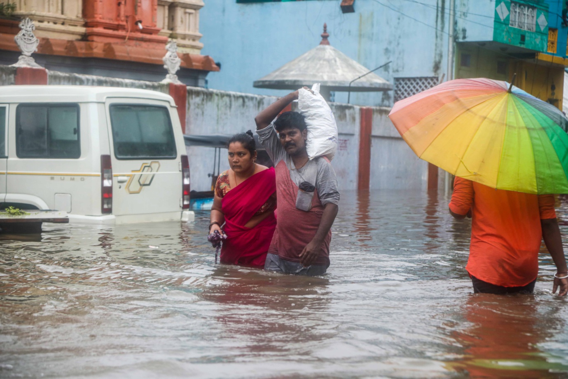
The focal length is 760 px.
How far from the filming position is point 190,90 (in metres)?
16.1

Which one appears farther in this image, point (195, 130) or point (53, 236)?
point (195, 130)

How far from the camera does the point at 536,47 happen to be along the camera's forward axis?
25.1 metres

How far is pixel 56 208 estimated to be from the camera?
933cm

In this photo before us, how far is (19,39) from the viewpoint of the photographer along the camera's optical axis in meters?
12.8

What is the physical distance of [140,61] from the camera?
675 inches

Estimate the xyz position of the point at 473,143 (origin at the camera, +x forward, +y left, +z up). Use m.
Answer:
(4.81, -1.19, 0.29)

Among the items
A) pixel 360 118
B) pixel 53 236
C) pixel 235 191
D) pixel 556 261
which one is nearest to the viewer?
pixel 556 261

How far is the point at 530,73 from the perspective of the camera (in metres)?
28.5

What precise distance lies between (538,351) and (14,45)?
1336 cm

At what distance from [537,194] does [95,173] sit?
584 cm

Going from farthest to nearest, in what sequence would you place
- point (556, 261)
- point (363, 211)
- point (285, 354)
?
1. point (363, 211)
2. point (556, 261)
3. point (285, 354)

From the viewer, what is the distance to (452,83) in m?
5.27

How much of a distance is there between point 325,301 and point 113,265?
7.91 ft

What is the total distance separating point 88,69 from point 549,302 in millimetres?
13416

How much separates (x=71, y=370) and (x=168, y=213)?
6326mm

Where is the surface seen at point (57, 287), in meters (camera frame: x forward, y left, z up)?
(6.00, 1.78, -0.77)

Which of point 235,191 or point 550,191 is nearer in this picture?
point 550,191

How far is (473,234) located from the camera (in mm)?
5098

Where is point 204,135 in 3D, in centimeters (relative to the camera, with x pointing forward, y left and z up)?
(1446, 151, 102)

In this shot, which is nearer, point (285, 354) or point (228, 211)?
point (285, 354)

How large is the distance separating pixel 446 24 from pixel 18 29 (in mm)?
12949

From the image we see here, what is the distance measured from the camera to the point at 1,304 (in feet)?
17.4
